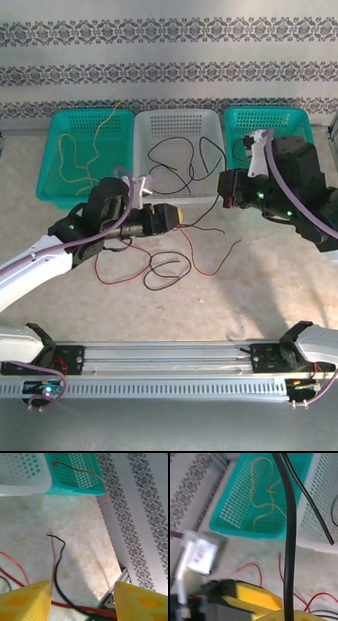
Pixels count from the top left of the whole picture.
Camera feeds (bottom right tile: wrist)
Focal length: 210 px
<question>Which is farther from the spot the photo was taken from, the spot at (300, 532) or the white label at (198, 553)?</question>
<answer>spot at (300, 532)</answer>
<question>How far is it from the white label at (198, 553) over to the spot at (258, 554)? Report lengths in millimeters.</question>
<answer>389</answer>
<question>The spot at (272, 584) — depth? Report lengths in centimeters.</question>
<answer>53.9</answer>
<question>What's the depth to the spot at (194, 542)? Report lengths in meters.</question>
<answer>0.227</answer>
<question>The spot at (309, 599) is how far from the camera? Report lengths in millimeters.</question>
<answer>465</answer>
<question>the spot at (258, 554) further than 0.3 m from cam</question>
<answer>yep</answer>
